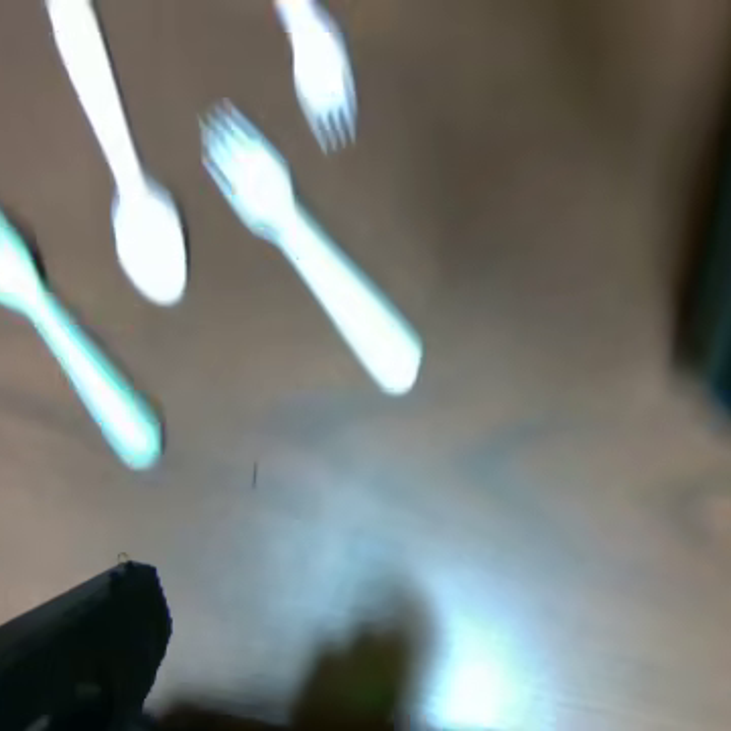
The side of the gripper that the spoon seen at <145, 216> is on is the left.
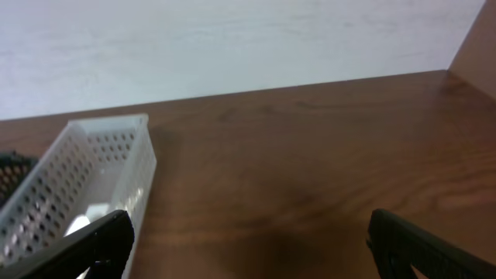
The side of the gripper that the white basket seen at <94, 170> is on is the left.
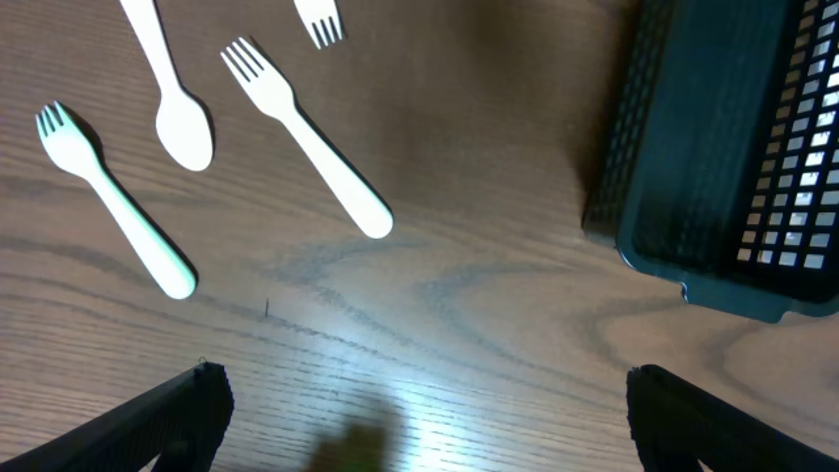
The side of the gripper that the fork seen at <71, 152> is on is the left.
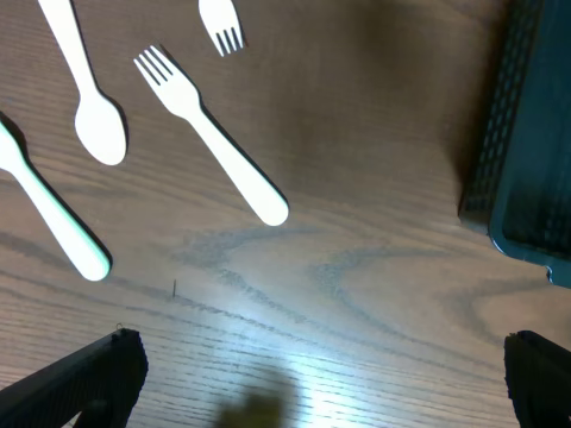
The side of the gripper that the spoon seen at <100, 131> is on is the left.
